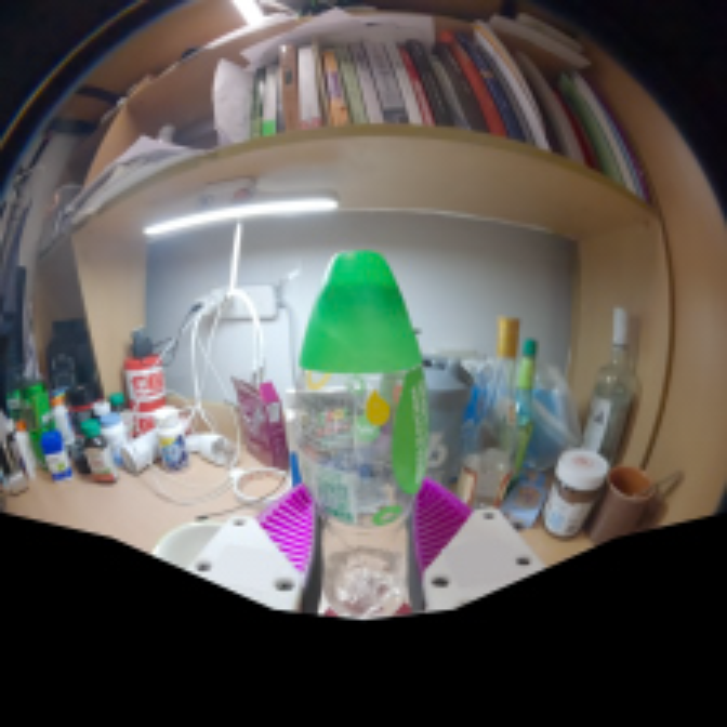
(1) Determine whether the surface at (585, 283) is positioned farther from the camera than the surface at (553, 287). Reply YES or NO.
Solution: NO
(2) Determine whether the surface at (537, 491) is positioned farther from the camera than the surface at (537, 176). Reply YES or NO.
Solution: YES
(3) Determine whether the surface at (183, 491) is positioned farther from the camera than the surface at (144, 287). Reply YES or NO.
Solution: NO
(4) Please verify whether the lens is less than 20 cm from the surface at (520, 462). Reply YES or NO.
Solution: NO
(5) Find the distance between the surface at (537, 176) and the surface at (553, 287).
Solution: roughly 42.3 cm
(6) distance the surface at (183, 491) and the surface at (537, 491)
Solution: Straight line: 56.8 cm.
